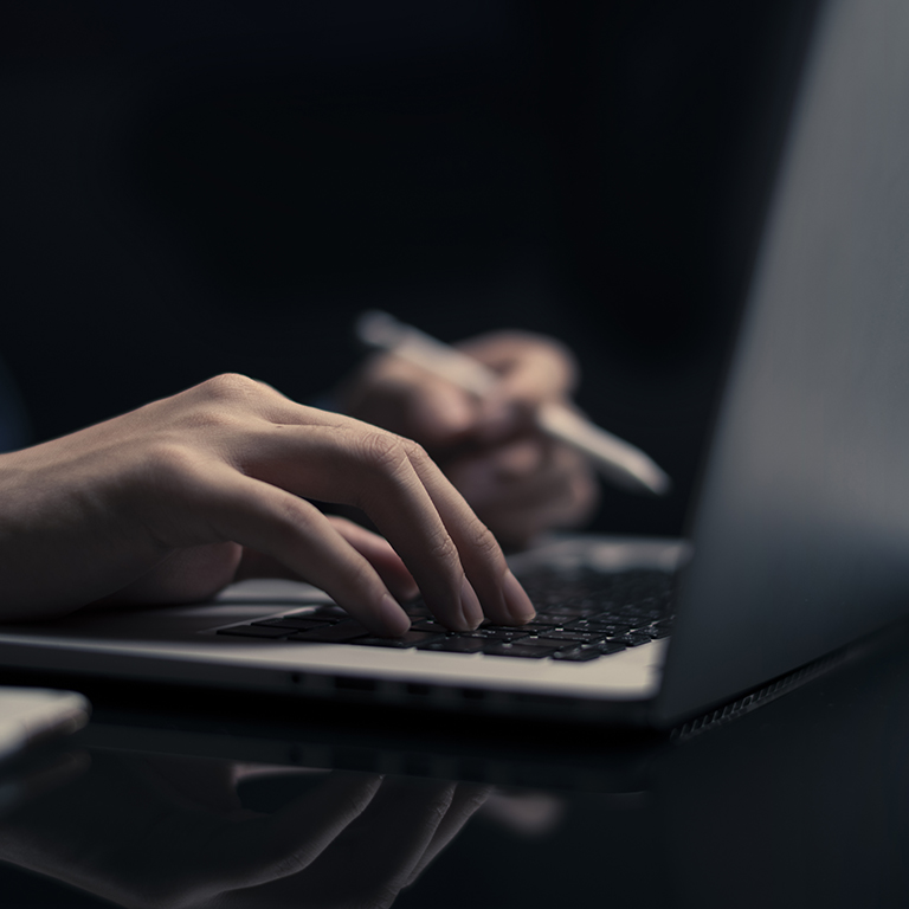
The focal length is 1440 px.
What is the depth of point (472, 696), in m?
0.258
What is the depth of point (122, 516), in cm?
29.5
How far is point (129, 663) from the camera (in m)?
0.283
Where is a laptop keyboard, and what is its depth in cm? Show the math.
Pixel: (552, 634)
Edges: (218, 631), (672, 610)
Apparent size = sqrt((672 - 218)^2 + (631 - 610)^2) = 454 px
True size ≈ 10.2 cm
Depth = focal length * true size / apparent size = 1440 * 10.2 / 454 = 32.4 cm
